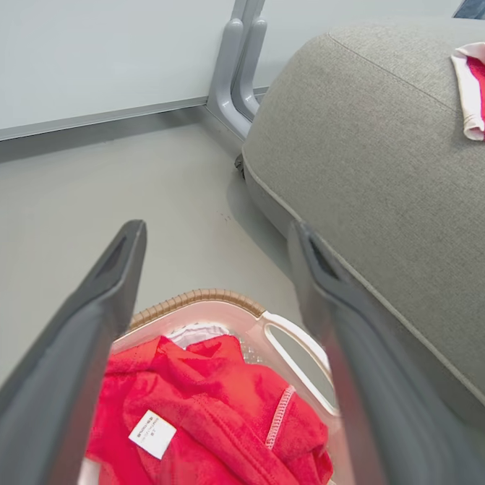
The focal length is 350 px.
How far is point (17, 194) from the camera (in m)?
0.544
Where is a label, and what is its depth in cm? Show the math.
Position in the image: (152, 433)
Opposite edges: (138, 423), (168, 444)
Span in pixels = √((168 - 138)² + (444 - 423)²) = 37 px
True span ≈ 2.9 cm
Distance = focal length · true span / span in pixels = 350 · 2.9 / 37 = 27.4 cm
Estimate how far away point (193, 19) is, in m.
0.594
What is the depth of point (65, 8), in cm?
46.1
